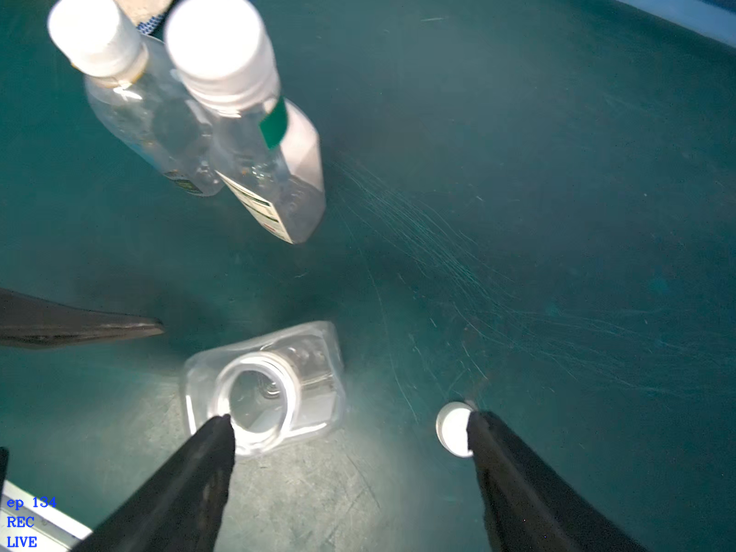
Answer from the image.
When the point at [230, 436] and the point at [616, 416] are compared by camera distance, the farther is the point at [616, 416].
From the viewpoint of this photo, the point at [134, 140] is 0.206 m away.
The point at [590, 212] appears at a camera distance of 0.356 m.
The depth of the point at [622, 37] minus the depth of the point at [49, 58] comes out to 0.088 m.
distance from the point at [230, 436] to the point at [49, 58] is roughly 0.481 m
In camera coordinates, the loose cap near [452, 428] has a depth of 0.295 m.
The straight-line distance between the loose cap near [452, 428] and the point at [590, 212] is 0.264 m.
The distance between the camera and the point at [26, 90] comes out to 0.308 m.
